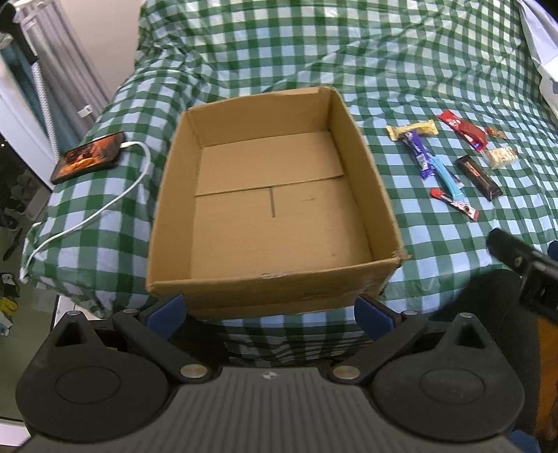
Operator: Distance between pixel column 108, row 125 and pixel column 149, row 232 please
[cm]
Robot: 23.3cm.
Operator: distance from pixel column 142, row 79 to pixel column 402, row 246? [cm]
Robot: 62.2cm.
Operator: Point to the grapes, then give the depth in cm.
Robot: Grapes not found.
